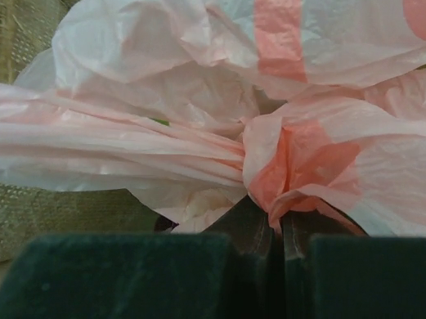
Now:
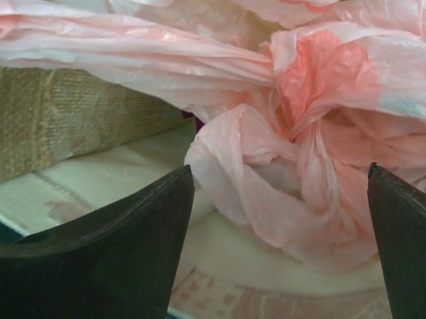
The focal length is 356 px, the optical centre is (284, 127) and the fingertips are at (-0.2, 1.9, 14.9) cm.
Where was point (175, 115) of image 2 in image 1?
[145, 219]
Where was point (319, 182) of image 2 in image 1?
out of view
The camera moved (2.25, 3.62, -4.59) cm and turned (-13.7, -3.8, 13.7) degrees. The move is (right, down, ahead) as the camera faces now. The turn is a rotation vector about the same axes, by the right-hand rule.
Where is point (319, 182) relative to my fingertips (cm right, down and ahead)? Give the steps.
Same point in image 1: out of view, so can't triangulate
Depth ≈ 15.7 cm
Right of the camera = (x - centre x) · depth / focal length = (319 - 284) · 15.7 / 356 = 1.5 cm
Down from the camera = (y - centre y) · depth / focal length = (182 - 127) · 15.7 / 356 = 2.4 cm
From the fingertips = (right, down, depth) - fingertips = (1.5, 2.4, 15.7) - (-0.2, 1.9, 14.9) = (1.7, 0.5, 0.8) cm
Would closing now pinch that exact spot? yes
